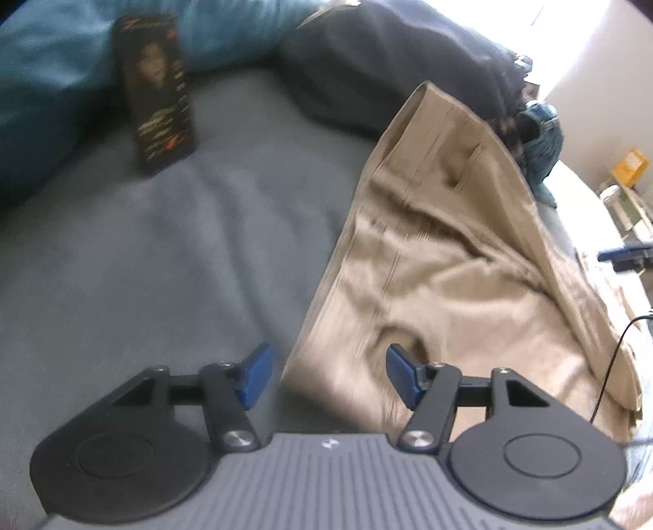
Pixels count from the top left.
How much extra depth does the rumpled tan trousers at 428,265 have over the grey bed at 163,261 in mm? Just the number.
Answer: 33
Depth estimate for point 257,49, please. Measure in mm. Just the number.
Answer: 336
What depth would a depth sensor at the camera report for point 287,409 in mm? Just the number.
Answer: 156
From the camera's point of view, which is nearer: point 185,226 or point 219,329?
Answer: point 219,329
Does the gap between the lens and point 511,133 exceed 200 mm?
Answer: Yes.
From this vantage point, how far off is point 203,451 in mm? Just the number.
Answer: 54
